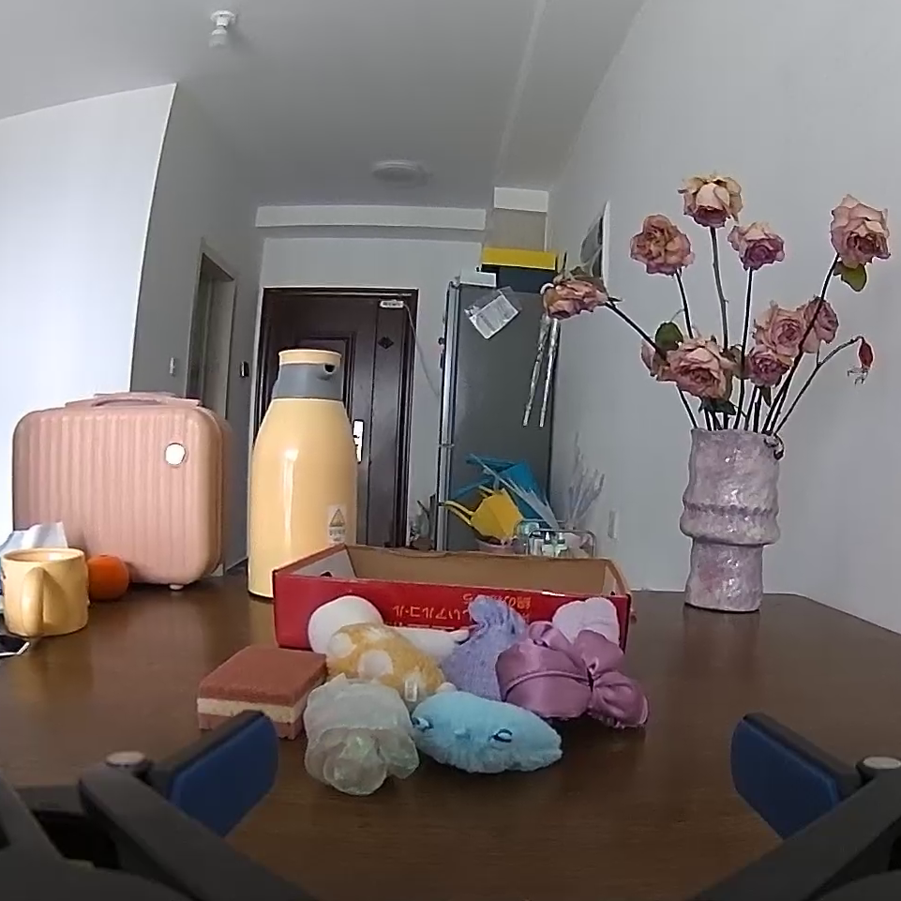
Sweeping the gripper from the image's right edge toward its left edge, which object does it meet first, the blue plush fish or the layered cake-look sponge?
the blue plush fish

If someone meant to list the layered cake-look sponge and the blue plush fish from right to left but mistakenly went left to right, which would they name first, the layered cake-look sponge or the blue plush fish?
the layered cake-look sponge

